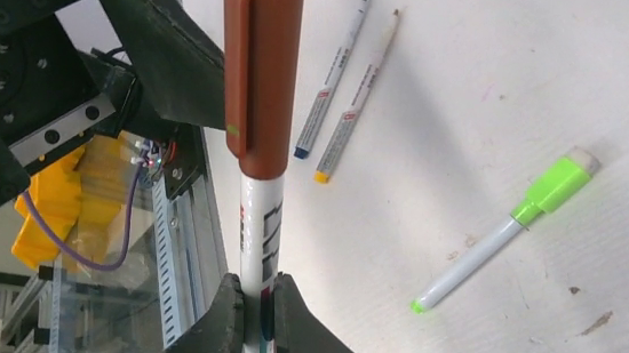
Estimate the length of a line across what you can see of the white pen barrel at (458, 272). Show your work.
True span ≈ 6.7 cm
Endpoints: (419, 307), (516, 222)
Span in pixels = √((516 − 419)² + (307 − 222)²) = 129 px
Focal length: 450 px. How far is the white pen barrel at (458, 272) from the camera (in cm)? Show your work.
Distance from the camera = focal length × true span ÷ span in pixels = 450 × 6.7 ÷ 129 = 23.4 cm
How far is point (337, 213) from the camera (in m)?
0.32
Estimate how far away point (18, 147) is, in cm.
17.4
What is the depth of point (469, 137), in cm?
25.3
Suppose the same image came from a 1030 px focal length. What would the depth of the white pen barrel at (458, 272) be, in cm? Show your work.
Distance from the camera = focal length × true span ÷ span in pixels = 1030 × 6.7 ÷ 129 = 53.5 cm
